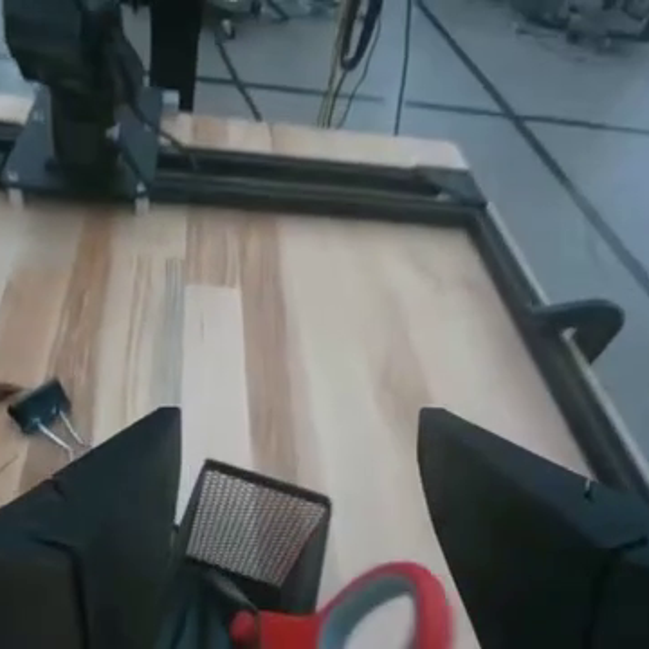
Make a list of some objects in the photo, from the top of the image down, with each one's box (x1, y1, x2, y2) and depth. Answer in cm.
1. black binder clip: [7, 379, 88, 460], 34.9 cm
2. black mesh pen holder: [178, 460, 332, 615], 24.1 cm

